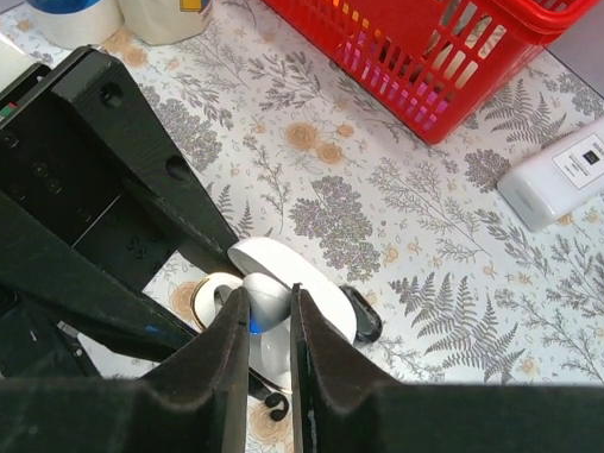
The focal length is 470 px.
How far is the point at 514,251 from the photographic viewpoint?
54.9cm

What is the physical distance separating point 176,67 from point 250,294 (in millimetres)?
524

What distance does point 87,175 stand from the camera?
0.542 feet

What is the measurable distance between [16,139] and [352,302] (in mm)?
381

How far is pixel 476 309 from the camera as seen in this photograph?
0.517 m

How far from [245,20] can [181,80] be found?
0.129 metres

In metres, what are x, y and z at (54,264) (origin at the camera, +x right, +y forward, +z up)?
(-0.077, 0.141, -0.012)

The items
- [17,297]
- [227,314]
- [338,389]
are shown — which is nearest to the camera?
[338,389]

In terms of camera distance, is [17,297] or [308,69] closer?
[17,297]

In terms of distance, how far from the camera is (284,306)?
0.145 m

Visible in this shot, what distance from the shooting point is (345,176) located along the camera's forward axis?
1.840 feet

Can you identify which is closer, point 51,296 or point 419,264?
point 51,296

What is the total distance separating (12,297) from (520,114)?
0.643m

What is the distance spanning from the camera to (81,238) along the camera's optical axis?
0.564 feet

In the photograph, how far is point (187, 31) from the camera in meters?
0.598

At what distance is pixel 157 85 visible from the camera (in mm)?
581

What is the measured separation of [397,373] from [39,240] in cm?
41.4

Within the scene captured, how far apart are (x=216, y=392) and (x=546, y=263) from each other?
0.561 meters

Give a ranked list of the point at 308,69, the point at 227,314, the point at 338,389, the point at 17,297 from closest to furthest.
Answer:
the point at 338,389 → the point at 227,314 → the point at 17,297 → the point at 308,69

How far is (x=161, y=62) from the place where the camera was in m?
0.594

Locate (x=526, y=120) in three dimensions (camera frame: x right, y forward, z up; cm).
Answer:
(28.9, 62.1, 13.7)

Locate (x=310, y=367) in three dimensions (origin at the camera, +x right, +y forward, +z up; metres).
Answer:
(0.002, 0.086, -0.026)
